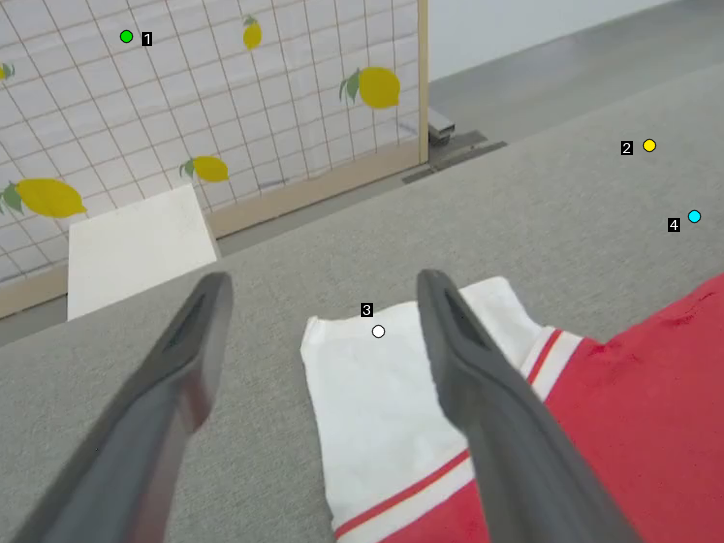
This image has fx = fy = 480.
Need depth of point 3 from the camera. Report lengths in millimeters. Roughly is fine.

That's 281 mm.

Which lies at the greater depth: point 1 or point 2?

Farther: point 1

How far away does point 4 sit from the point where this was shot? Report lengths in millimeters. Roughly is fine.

329 mm from the camera.

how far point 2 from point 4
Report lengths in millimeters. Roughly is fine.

roughly 94 mm

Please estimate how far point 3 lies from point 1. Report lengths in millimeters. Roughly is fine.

~593 mm

